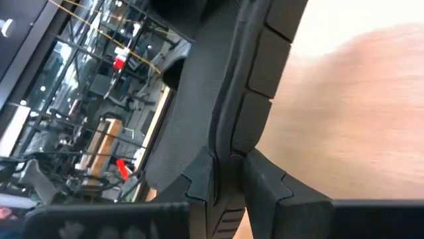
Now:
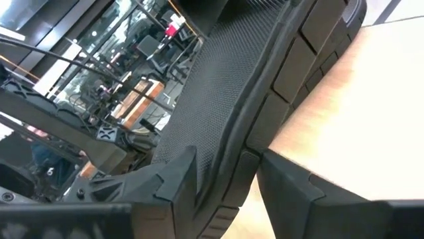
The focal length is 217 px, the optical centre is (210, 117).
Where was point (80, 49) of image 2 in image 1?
[29, 110]
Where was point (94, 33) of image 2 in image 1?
[43, 88]
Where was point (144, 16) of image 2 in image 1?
[90, 57]
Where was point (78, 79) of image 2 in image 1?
[39, 140]
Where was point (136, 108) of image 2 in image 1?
[100, 151]
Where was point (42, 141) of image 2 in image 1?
[8, 223]
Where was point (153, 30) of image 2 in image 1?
[102, 68]
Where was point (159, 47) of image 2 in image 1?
[112, 83]
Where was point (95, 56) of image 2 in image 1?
[47, 111]
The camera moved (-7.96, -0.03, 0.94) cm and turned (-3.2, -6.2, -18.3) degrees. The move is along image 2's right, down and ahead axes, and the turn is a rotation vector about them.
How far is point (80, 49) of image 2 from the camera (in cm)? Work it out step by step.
Same point in image 1: (29, 110)
Lens distortion: small
With the camera's turn undone = (29, 110) rotated by (3.2, 6.2, 18.3) degrees = (76, 50)
Disparity in x = 76 − 80 = -4 px, too small to triangulate
Depth by eye ≈ 409.0 cm
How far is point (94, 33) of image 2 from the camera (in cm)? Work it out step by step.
Same point in image 1: (43, 88)
Lens distortion: small
With the camera's turn undone = (43, 88) rotated by (3.2, 6.2, 18.3) degrees = (93, 33)
Disparity in x = 93 − 94 = -1 px, too small to triangulate
Depth by eye ≈ 410.8 cm
